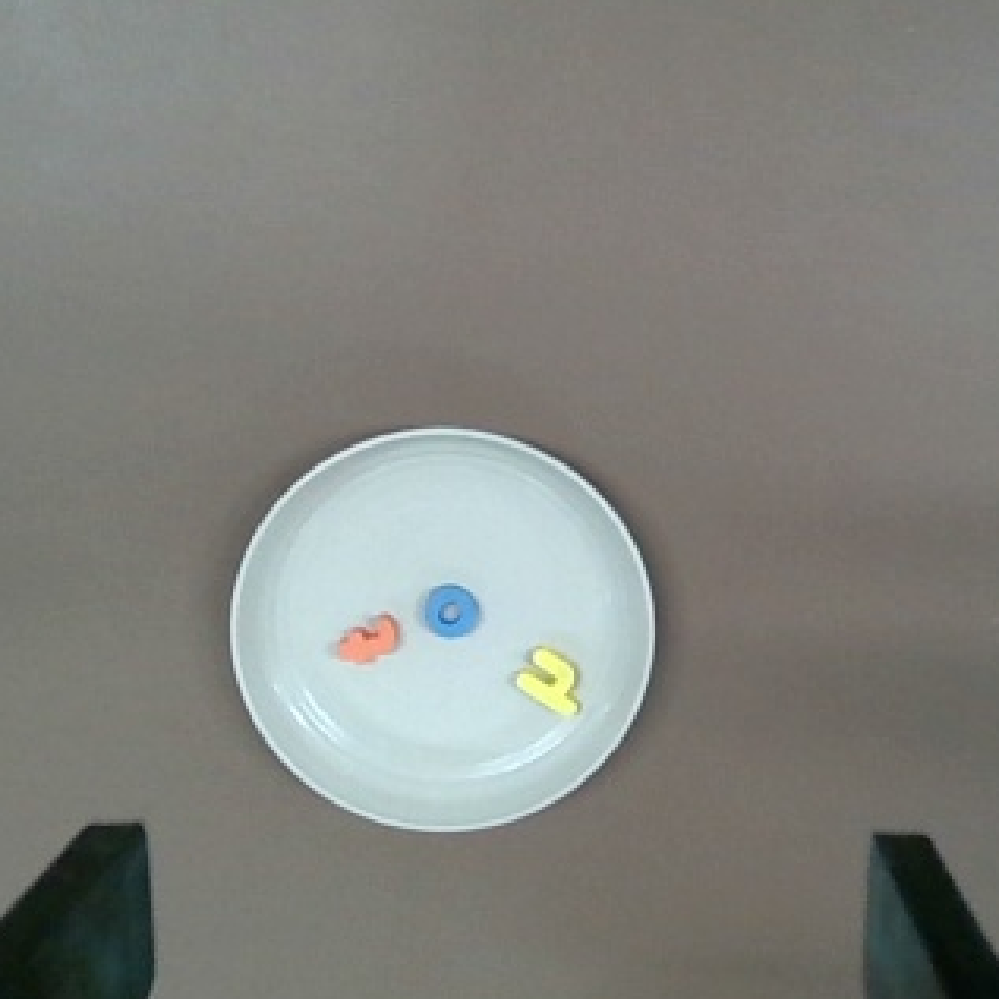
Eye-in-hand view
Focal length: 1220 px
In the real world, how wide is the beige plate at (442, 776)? Somewhere near 7.9 inches.
